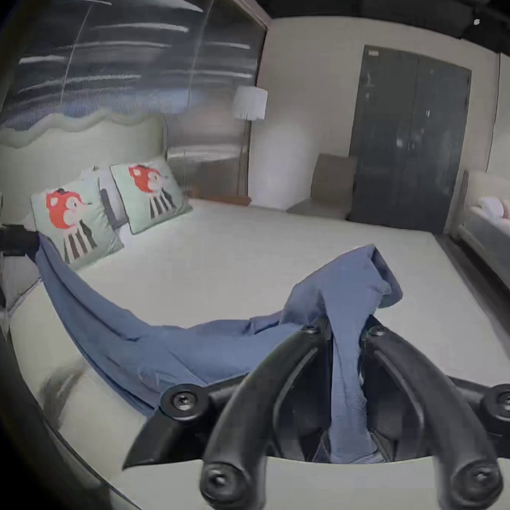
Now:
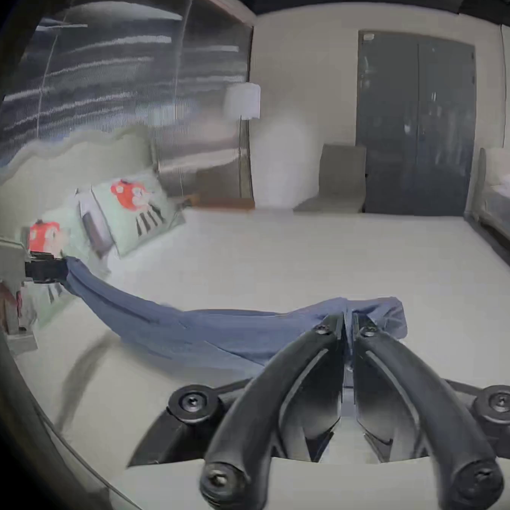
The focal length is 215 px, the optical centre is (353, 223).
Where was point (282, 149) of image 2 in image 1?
[280, 150]
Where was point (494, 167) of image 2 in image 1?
[475, 188]
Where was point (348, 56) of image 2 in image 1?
[352, 71]
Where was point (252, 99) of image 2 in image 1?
[259, 102]
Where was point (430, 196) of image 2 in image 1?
[413, 209]
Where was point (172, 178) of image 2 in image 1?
[177, 166]
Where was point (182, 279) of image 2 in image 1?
[194, 255]
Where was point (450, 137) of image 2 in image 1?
[437, 156]
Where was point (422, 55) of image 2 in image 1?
[421, 78]
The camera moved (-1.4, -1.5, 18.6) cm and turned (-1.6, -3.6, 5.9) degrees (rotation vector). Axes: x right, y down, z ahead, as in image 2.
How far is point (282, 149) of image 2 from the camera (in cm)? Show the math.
In image 1: (280, 150)
Lens distortion: too large to triangulate
Depth ~ 241.5 cm
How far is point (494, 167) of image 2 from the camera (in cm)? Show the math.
In image 1: (475, 188)
Lens distortion: too large to triangulate
Depth ~ 213.0 cm
